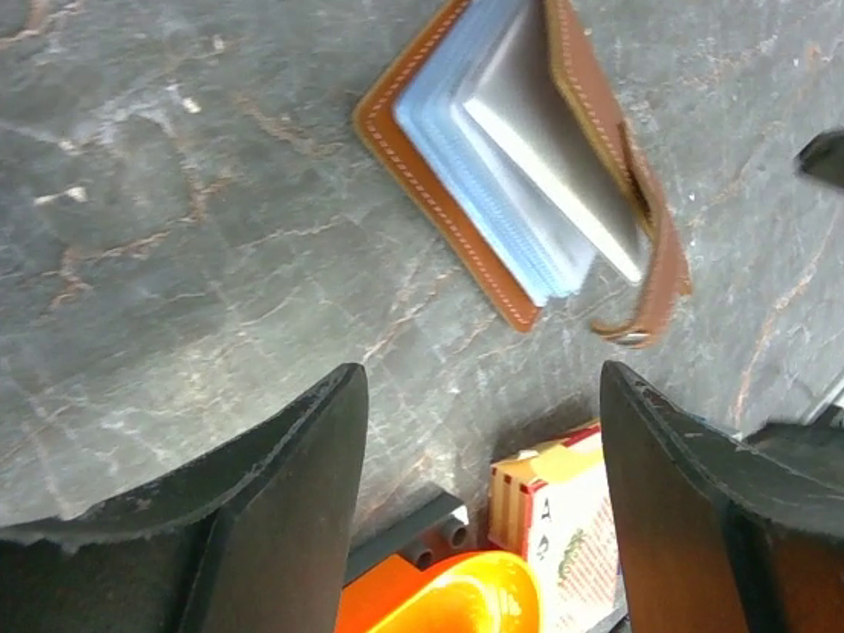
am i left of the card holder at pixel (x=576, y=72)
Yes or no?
Yes.
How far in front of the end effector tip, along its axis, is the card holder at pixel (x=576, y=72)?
Around 0.096 m.
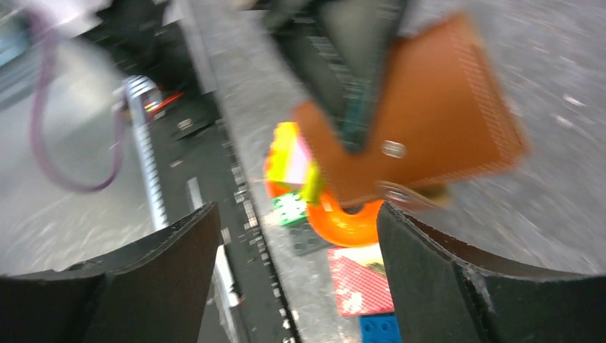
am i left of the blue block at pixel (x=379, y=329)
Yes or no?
Yes.
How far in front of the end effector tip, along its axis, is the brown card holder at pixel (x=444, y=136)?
Around 0.025 m.
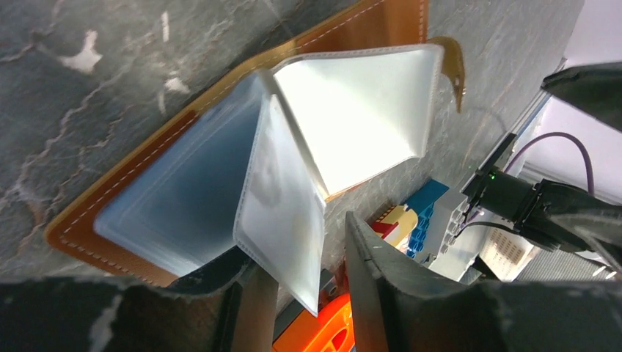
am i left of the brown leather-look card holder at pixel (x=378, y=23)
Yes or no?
Yes.
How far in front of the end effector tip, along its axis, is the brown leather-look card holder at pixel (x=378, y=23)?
Around 0.047 m.
